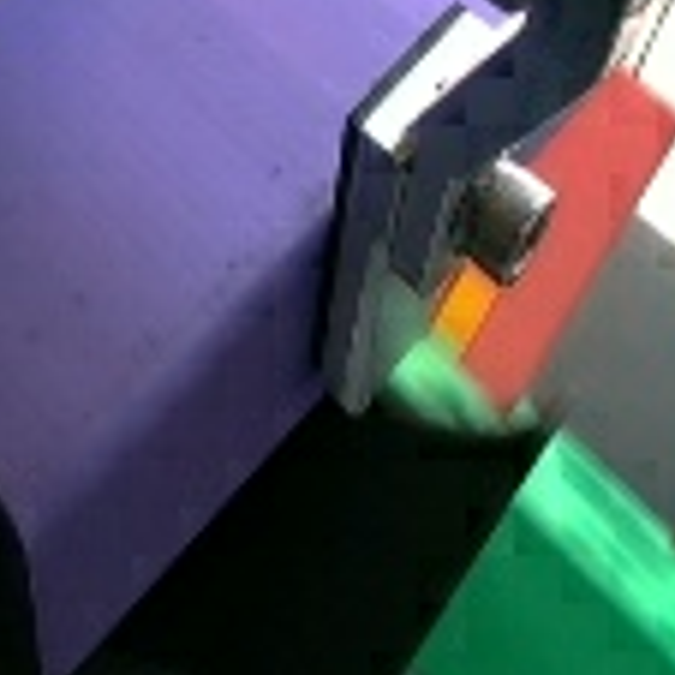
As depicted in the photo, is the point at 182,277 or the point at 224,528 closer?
the point at 182,277

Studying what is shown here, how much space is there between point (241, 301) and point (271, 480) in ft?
0.164

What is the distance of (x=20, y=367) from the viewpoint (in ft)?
0.335

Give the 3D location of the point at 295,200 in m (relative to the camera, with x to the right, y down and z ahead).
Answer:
(-0.006, -0.013, 0.122)

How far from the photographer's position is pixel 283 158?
125 millimetres

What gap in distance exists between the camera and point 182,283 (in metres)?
0.112

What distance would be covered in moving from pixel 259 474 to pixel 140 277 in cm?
5.5

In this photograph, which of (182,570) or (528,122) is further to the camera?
(182,570)

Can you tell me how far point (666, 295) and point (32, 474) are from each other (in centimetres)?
51.2

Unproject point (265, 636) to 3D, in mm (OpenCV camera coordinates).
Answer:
(-12, 38, 159)

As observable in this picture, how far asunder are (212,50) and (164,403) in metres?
0.044

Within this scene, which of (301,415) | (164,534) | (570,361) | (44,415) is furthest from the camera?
(570,361)

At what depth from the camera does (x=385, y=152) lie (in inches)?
4.43

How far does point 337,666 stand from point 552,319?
0.222 meters

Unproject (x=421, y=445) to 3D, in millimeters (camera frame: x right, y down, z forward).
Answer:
(13, 13, 153)

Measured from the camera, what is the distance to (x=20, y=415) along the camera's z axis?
0.327 feet

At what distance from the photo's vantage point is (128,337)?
107 mm

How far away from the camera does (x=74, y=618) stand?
0.116 metres

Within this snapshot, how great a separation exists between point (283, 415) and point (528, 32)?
2.19 inches

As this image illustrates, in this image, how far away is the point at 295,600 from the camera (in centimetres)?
15.8

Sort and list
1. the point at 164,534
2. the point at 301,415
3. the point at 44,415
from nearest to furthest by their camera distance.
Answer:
the point at 44,415 < the point at 164,534 < the point at 301,415

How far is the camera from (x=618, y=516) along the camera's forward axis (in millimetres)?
383
